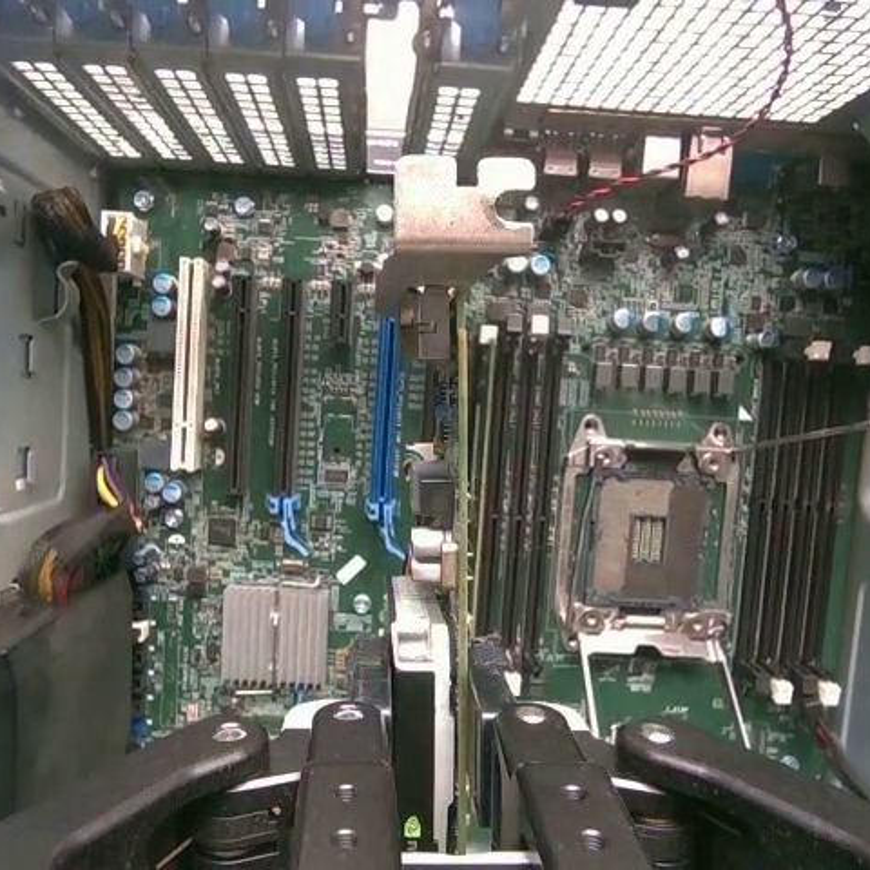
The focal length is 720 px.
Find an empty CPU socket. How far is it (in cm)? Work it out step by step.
Position in the image: (651, 526)
Endpoints: (644, 605), (653, 455)
Apparent size = √((653 − 644)² + (605 − 455)²) = 150 px
Real size ≈ 6.5 cm
Depth = focal length × real size ÷ apparent size = 720 × 6.5 ÷ 150 = 31.2 cm
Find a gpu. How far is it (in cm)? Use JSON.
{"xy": [423, 635], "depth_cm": 13.9}
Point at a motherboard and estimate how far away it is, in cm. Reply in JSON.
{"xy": [330, 434], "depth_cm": 30.3}
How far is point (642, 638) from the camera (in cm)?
30.0
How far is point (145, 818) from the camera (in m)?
0.083
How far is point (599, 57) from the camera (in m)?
0.222
